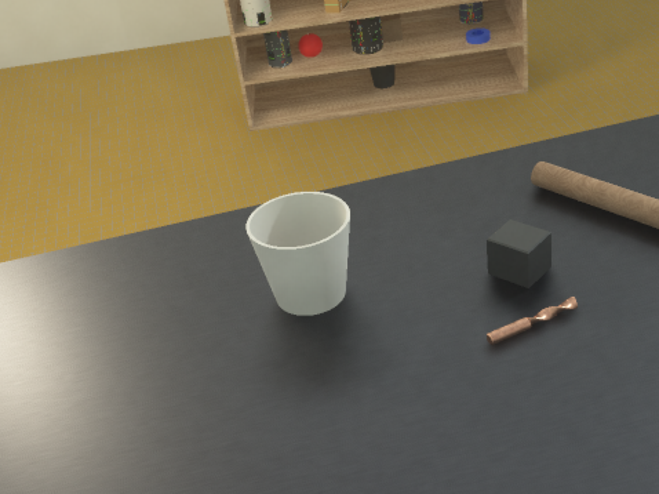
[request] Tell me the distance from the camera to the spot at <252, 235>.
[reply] Approx. 83.0 cm
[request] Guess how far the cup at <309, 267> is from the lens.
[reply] Approx. 80.4 cm
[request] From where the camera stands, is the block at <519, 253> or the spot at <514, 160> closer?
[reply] The block at <519, 253>
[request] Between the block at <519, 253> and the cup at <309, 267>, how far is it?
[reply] Approx. 18.0 cm
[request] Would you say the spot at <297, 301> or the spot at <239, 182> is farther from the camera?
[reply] The spot at <239, 182>
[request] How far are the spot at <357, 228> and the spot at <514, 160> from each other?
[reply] Approx. 19.6 cm
